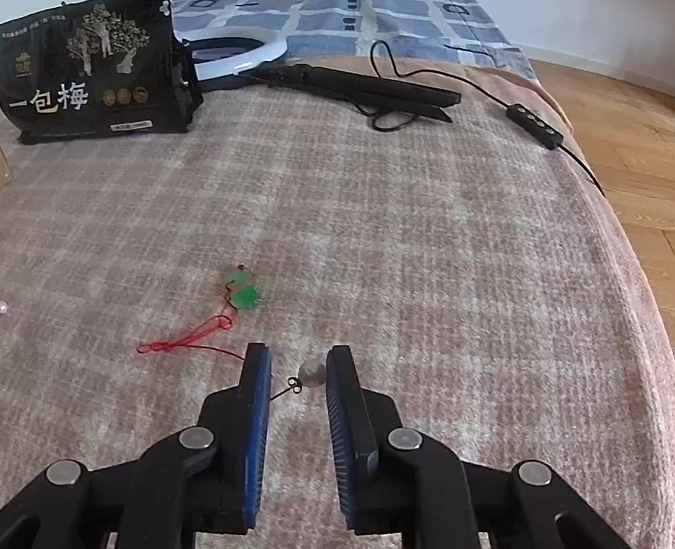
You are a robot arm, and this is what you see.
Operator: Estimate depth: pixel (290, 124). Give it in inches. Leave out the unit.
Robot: 15.8
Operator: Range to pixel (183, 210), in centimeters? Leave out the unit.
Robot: 31.3
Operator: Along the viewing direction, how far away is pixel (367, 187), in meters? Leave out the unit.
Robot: 0.335
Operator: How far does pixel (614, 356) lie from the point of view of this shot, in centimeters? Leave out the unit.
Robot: 22.7
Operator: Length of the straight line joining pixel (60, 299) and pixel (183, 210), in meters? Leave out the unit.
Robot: 0.116
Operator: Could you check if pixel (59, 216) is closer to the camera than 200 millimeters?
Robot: No
